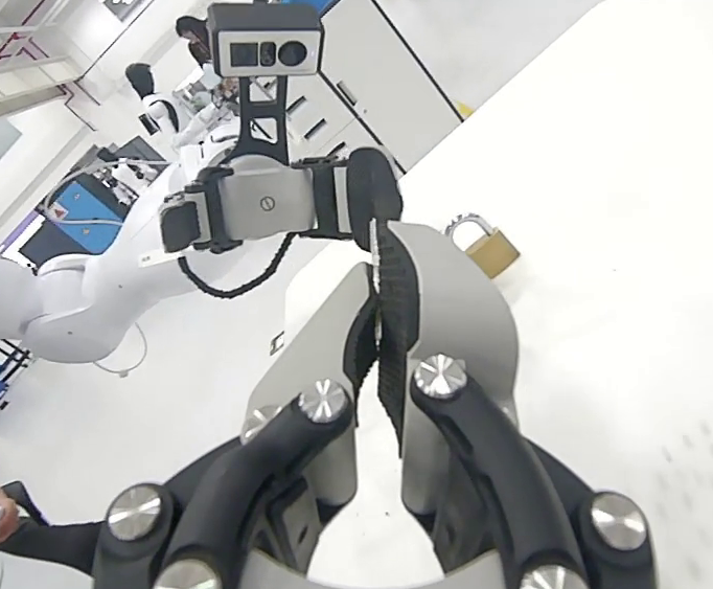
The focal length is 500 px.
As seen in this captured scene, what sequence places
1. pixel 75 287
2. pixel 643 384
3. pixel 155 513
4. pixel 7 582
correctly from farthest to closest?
pixel 75 287 > pixel 7 582 > pixel 643 384 > pixel 155 513

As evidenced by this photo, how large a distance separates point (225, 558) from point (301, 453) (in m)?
0.022

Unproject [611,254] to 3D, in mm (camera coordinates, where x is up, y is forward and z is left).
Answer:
(28, 340, -178)

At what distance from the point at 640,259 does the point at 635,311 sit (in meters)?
0.041

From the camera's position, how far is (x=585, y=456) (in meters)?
0.266

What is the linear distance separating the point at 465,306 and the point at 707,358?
21.4cm

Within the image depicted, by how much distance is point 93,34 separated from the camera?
6119 mm

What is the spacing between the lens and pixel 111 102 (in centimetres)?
629.7

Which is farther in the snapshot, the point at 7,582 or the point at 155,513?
the point at 7,582

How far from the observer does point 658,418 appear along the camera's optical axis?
250 mm

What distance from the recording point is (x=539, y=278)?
37.8 cm

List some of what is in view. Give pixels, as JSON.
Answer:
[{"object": "small padlock", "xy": [485, 249]}]

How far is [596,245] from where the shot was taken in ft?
1.172

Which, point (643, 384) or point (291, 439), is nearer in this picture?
point (291, 439)

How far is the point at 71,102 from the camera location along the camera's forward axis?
6373 mm

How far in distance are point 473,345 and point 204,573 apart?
0.063 m

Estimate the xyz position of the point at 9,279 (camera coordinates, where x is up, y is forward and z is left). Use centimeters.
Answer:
(1.5, 51.7, 36.5)

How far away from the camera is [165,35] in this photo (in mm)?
6045
